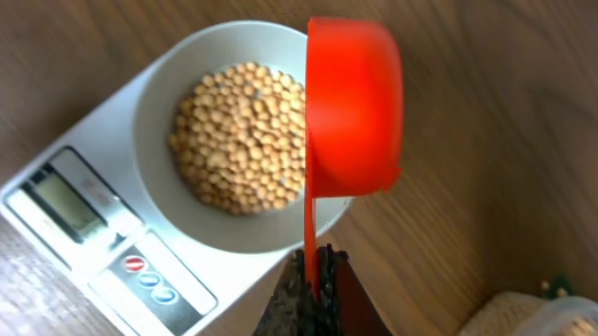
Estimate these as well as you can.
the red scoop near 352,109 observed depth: 3.8 in
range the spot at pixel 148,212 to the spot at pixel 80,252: 2.0 in
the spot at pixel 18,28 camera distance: 9.5 in
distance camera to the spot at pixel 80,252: 9.5 in
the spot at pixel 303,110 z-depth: 9.0 in
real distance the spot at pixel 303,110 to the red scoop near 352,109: 5.2 in
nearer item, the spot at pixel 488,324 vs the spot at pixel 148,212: The spot at pixel 148,212
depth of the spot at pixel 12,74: 9.5 in
